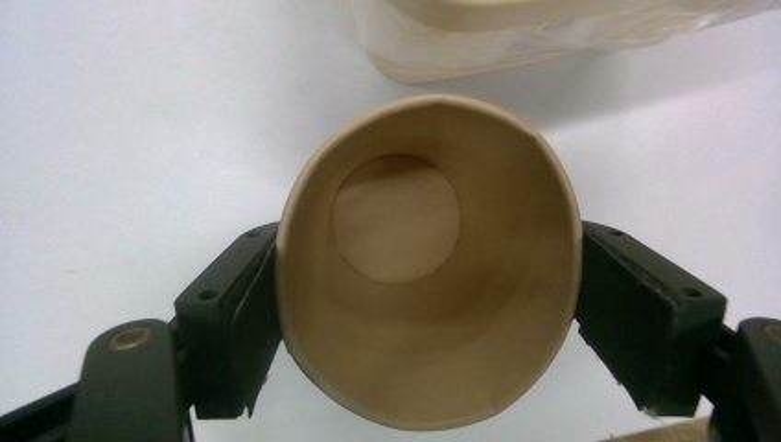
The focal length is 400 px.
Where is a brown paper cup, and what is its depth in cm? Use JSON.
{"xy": [419, 267], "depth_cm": 16.4}
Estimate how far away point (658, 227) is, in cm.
25.1
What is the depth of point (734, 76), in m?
0.238
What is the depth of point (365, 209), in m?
0.161
